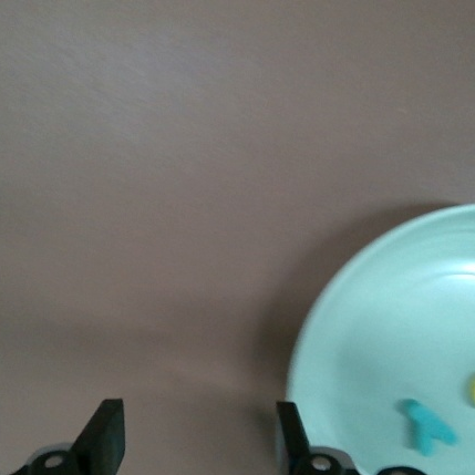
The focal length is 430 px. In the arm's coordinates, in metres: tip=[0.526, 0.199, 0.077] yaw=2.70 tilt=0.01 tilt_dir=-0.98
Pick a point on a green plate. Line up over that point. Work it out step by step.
Green plate: pixel (466, 288)
Going straight down, the gripper lands at: (210, 354)
Gap right in the image ~ 0.143 m
Gap up in the image ~ 0.038 m
Image right, in the arm's axes = (cos(yaw), sin(yaw)) = (cos(2.70), sin(2.70)) = (-0.904, 0.427)
Image up, in the arm's axes = (-sin(yaw), cos(yaw)) = (-0.427, -0.904)
Move = gap right * image right + gap up * image up = 0.143 * (-0.904, 0.427) + 0.038 * (-0.427, -0.904) = (-0.145, 0.027) m
Goal = tip + move = (0.526, 0.199) + (-0.145, 0.027) = (0.381, 0.226) m
Length of the move = sqrt((-0.145)**2 + 0.027**2) = 0.147 m
Lined up before the move (within 0.02 m)? 0.147 >= 0.02, so no
